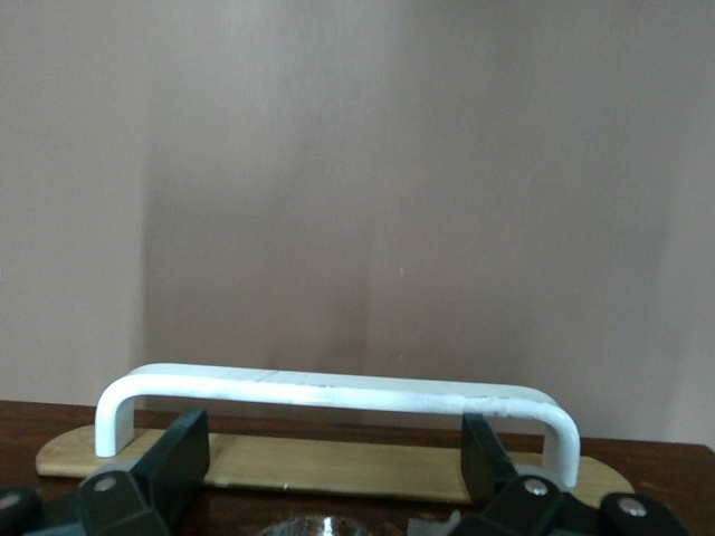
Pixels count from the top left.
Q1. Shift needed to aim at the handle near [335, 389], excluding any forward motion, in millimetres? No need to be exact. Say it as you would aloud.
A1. Right: two millimetres, up: twenty-five millimetres.

